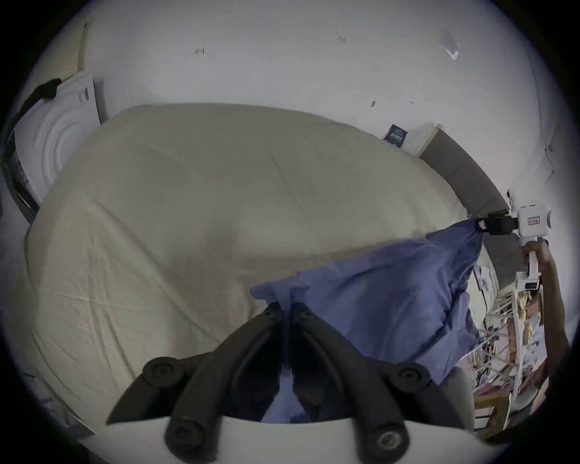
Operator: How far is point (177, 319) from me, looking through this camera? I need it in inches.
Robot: 6.7
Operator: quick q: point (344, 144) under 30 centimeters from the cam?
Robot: no
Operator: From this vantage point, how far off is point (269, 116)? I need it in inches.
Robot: 22.9
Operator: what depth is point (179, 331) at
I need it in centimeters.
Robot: 16.3
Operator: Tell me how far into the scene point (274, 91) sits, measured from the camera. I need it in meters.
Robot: 0.668
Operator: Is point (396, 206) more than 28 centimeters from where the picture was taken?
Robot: yes
